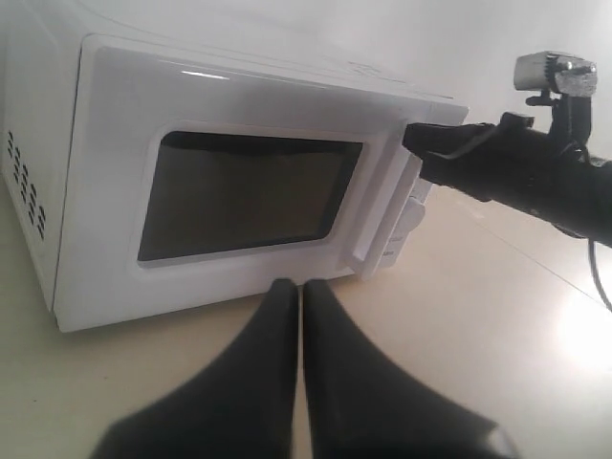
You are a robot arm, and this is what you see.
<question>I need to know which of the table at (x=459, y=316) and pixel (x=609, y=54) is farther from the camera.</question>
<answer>Pixel (x=609, y=54), by depth.</answer>
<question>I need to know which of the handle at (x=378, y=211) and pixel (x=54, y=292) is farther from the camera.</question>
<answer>The handle at (x=378, y=211), by depth.</answer>
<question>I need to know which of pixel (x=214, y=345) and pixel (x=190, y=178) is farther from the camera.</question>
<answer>Pixel (x=214, y=345), by depth.</answer>
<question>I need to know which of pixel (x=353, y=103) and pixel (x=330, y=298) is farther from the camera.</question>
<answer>Pixel (x=353, y=103), by depth.</answer>
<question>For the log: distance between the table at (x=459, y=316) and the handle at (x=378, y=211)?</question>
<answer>Looks like 21.0 cm.</answer>
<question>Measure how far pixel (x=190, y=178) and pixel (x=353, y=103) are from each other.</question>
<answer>I get 15.8 cm.</answer>
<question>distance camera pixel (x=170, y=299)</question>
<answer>About 43.6 cm from the camera.</answer>
